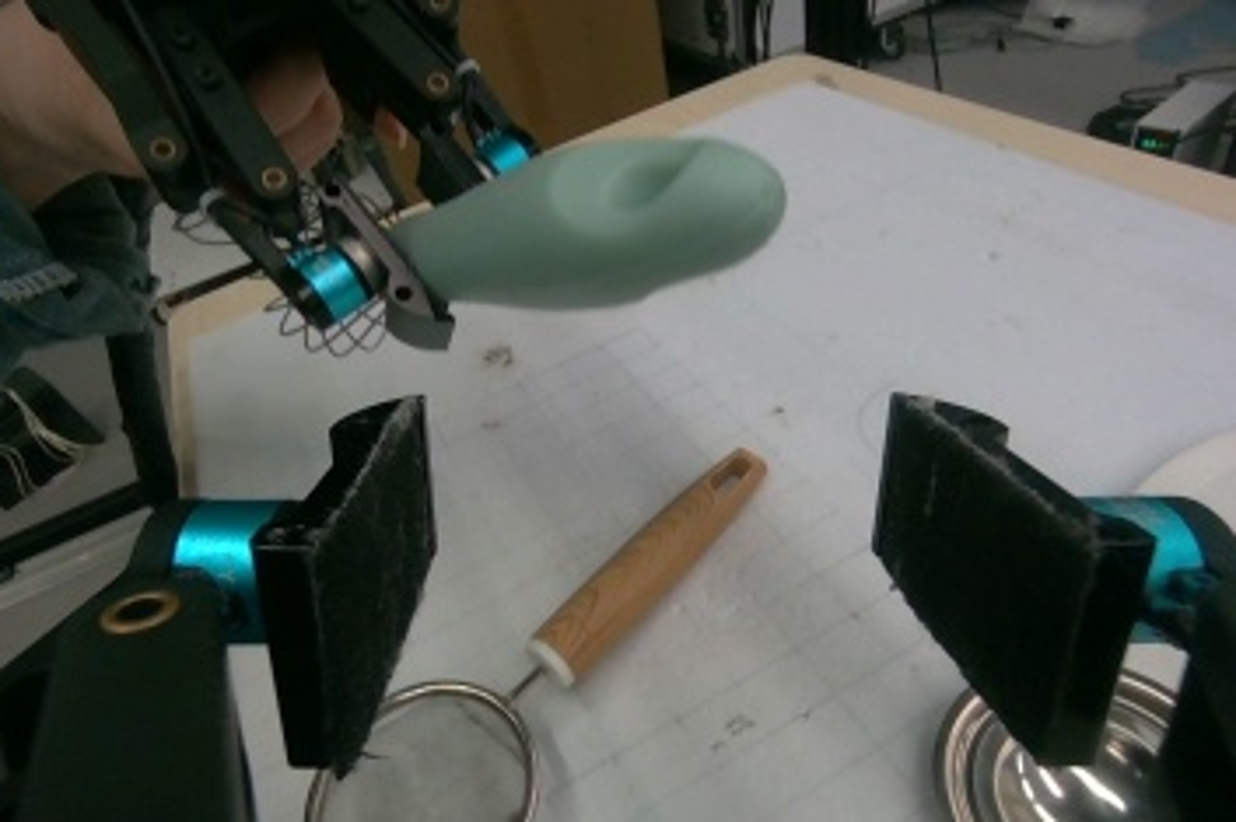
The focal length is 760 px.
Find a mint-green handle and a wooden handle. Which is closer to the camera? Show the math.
Mint-green handle: at (621, 218), depth ≈ 9.8 cm
Wooden handle: at (607, 606), depth ≈ 25.6 cm
Compare the depths: 9.8 < 25.6
Answer: mint-green handle
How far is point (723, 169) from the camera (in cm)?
8.6
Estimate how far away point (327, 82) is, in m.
0.214
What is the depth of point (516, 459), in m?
0.354
